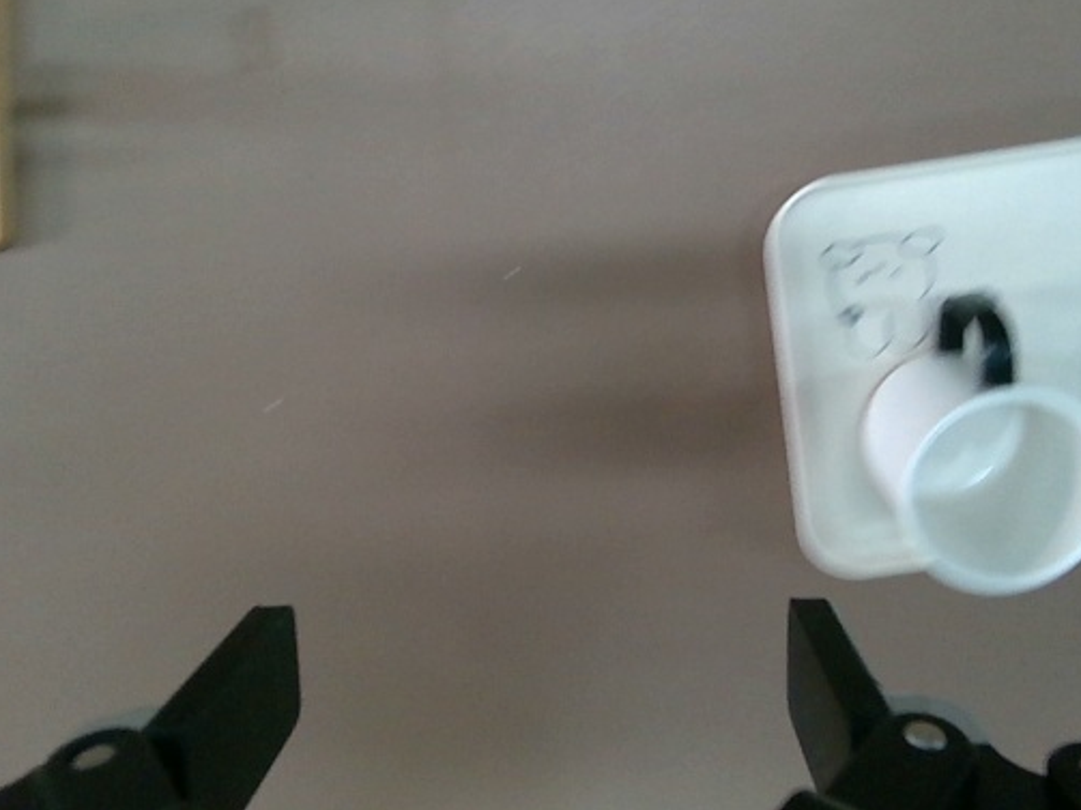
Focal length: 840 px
width across the cup at x=991, y=467:
0.120 m
